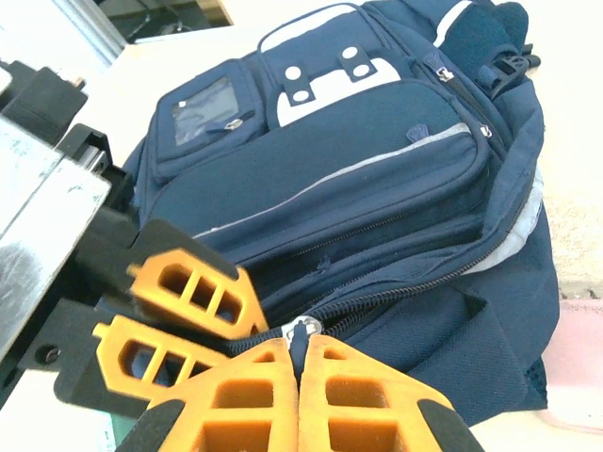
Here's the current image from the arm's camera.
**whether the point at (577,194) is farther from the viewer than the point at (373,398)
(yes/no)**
yes

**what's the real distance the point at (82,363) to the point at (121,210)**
6.8 cm

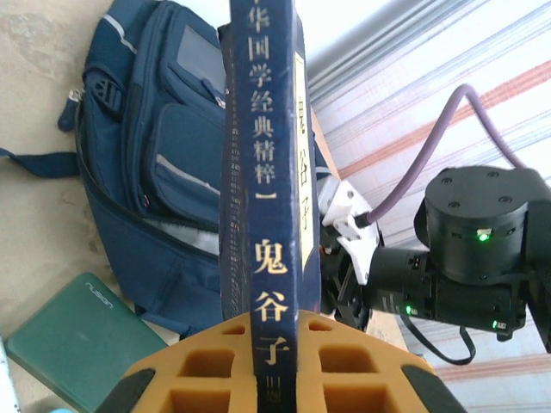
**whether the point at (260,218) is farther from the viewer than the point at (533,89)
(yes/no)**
no

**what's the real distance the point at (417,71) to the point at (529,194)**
68.1 cm

